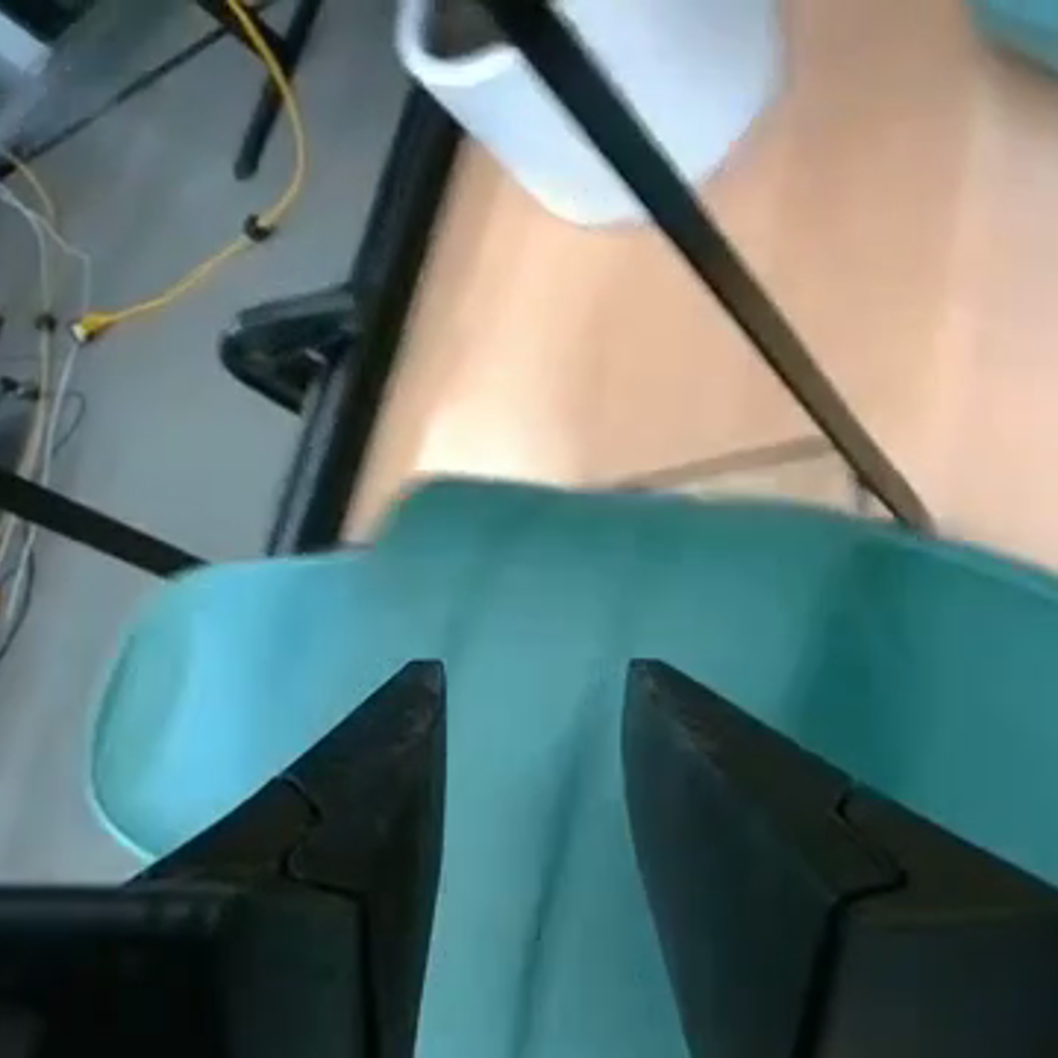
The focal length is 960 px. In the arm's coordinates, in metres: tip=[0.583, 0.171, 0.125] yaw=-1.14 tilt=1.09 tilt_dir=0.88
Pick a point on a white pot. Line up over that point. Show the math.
White pot: pixel (686, 54)
Where the gripper would land: (873, 877)
Error right in the image ≈ 0.012 m (measured in the arm's xy plane; from this camera angle, the point appears left of the landing spot)
Error up in the image ≈ 0.222 m
Image right, in the arm's axes = (cos(yaw), sin(yaw)) = (cos(-1.14), sin(-1.14)) = (0.418, -0.909)
Image up, in the arm's axes = (-sin(yaw), cos(yaw)) = (0.909, 0.418)
Move = error right · image right + error up · image up = 0.012 · (0.418, -0.909) + 0.222 · (0.909, 0.418) = (0.207, 0.082) m
Target = tip + move = (0.583, 0.171) + (0.207, 0.082) = (0.790, 0.253) m
Distance to move = √(0.207² + 0.082²) = 0.223 m
Lined up before moving (within 0.02 m)? 0.223 ≥ 0.02, so no
